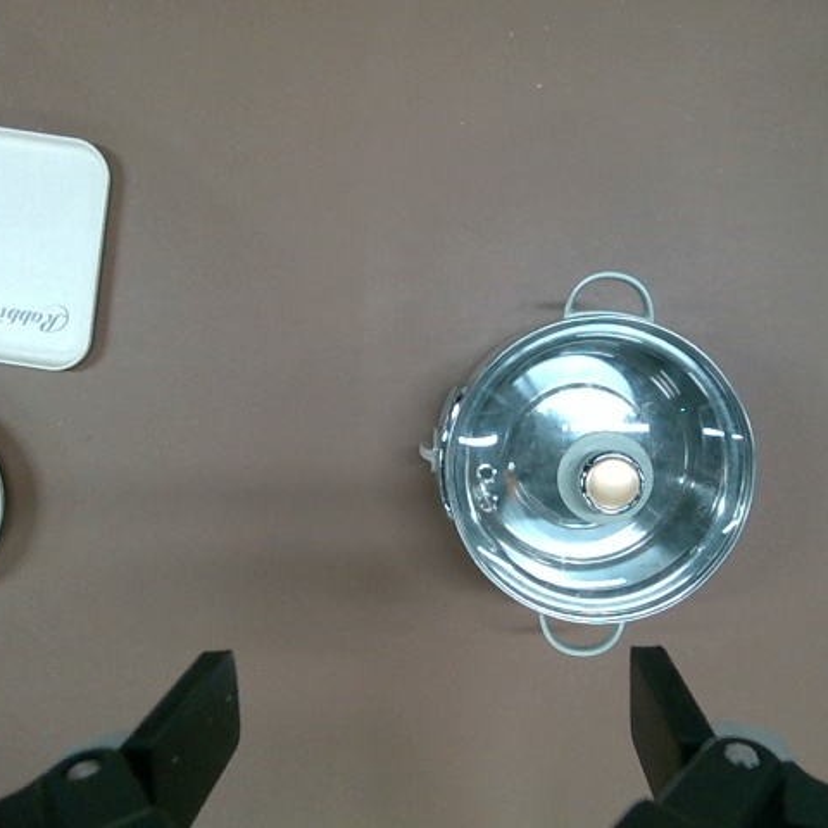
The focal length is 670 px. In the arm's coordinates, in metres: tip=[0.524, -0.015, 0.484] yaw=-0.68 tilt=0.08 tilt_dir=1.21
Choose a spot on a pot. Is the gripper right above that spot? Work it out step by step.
Pot: at (597, 476)
Going straight down, the gripper lands at: (472, 469)
Gap right in the image ~ 0.090 m
Gap up in the image ~ 0.003 m
Image right, in the arm's axes = (cos(yaw), sin(yaw)) = (cos(-0.68), sin(-0.68)) = (0.778, -0.629)
Image up, in the arm's axes = (-sin(yaw), cos(yaw)) = (0.629, 0.778)
Move = gap right * image right + gap up * image up = 0.090 * (0.778, -0.629) + 0.003 * (0.629, 0.778) = (0.072, -0.054) m
Goal = tip + move = (0.524, -0.015) + (0.072, -0.054) = (0.596, -0.069) m
Distance to move = sqrt(0.072**2 + (-0.054)**2) = 0.090 m
Lined up (within 0.02 m)? 0.090 >= 0.02, so no
